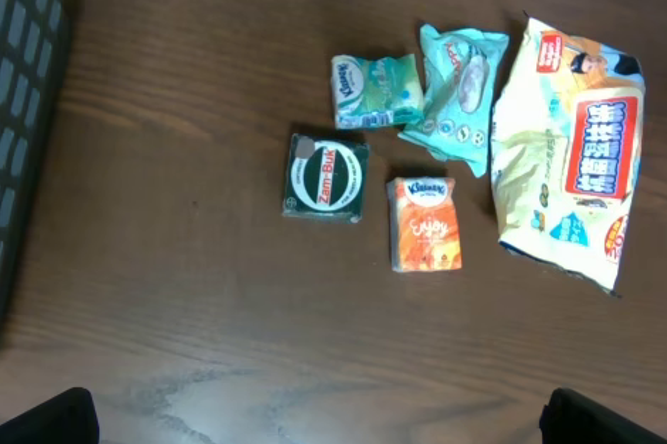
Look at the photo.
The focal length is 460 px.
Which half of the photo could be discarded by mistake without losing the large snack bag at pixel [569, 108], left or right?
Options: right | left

left

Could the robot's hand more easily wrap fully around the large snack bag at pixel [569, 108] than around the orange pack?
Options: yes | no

no

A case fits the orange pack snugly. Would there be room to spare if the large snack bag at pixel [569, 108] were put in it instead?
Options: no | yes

no

